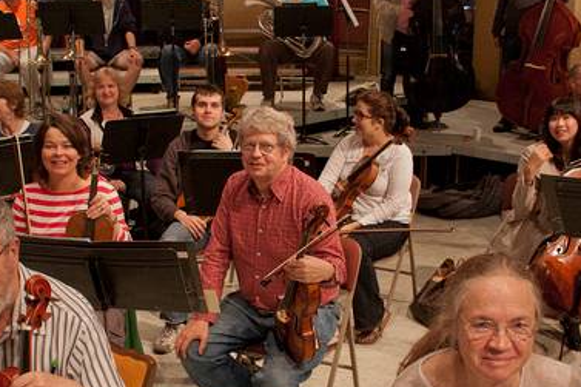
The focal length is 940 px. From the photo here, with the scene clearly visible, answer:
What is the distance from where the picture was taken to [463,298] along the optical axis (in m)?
1.98

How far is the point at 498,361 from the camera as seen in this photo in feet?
6.25

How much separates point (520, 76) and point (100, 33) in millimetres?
3268

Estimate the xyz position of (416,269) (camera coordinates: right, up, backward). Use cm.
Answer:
(78, -47, -578)

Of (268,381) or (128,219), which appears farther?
(128,219)

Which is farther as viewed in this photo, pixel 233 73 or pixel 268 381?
pixel 233 73

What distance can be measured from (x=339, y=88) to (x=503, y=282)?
7.57 meters

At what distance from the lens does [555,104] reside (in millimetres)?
4647

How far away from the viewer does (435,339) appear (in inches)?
85.2

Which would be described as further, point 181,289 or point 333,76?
point 333,76

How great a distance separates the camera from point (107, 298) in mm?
3147

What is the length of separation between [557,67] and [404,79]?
4.35ft

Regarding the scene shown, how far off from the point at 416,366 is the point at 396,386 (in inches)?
2.5

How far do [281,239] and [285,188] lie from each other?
0.63ft

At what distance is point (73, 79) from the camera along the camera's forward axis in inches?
298

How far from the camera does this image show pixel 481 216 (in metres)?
6.85

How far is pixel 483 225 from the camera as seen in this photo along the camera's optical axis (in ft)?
21.9

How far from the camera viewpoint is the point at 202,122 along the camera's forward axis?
493 cm

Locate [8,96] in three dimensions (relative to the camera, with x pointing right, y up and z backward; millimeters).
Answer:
(-1578, 543, -5230)

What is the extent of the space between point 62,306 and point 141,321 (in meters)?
2.78

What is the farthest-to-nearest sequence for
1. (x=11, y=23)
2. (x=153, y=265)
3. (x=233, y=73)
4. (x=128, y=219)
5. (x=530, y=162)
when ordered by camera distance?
(x=233, y=73) → (x=11, y=23) → (x=128, y=219) → (x=530, y=162) → (x=153, y=265)

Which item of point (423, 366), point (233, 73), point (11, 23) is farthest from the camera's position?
point (233, 73)

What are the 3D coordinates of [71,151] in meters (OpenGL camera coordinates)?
(-0.89, 0.17, -3.80)
